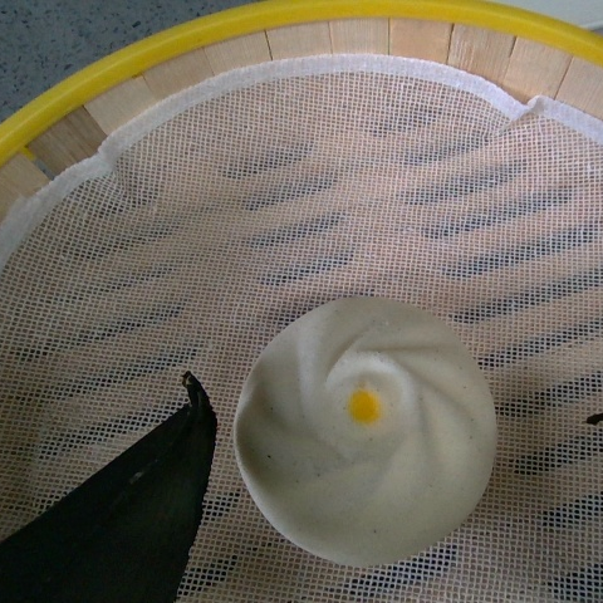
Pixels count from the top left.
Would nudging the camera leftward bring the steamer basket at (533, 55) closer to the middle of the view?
no
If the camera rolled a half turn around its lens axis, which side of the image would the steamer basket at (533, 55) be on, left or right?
left
